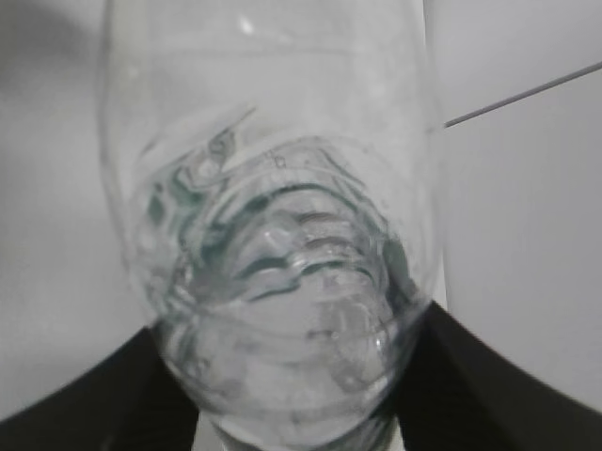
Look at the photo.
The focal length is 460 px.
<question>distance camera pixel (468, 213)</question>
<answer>398 millimetres</answer>
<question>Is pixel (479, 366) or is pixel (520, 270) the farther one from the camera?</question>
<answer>pixel (520, 270)</answer>
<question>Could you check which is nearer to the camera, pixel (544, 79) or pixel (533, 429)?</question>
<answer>pixel (533, 429)</answer>
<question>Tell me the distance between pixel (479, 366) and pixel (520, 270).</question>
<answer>309 millimetres</answer>
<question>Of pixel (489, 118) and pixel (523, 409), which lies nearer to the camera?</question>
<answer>pixel (523, 409)</answer>
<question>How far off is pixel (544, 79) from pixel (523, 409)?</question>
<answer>377 millimetres</answer>
